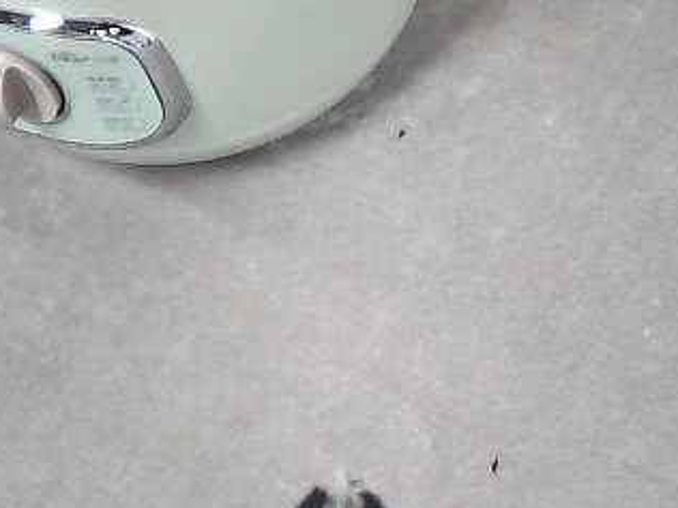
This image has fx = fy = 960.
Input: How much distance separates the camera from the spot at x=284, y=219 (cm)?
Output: Around 44.5 centimeters.
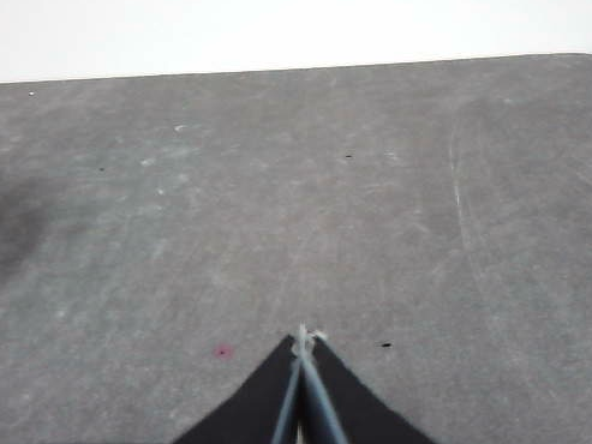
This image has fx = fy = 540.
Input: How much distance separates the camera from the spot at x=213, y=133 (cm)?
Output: Around 55.5 centimeters.
